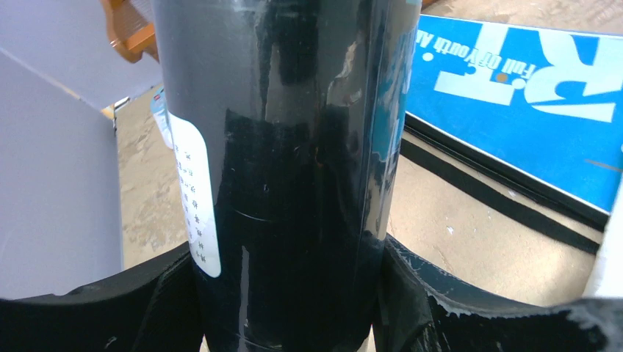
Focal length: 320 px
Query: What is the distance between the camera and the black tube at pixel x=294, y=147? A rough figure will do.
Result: 7 cm
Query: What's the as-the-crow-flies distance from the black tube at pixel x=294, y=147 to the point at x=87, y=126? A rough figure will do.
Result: 66 cm
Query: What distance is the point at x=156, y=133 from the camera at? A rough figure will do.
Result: 54 cm
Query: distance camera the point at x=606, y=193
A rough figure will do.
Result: 28 cm
